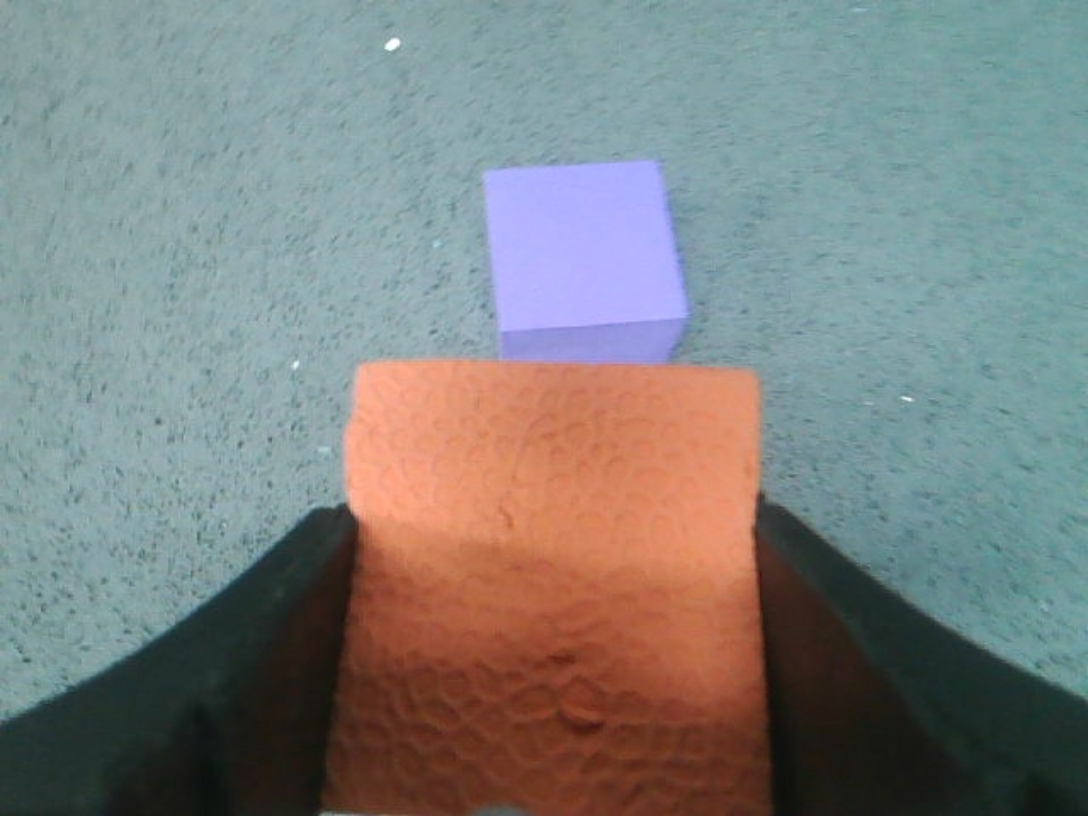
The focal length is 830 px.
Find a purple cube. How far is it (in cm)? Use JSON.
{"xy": [587, 279], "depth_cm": 27.1}
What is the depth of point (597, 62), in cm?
38.1
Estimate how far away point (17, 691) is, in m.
0.276
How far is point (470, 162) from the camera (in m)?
0.358
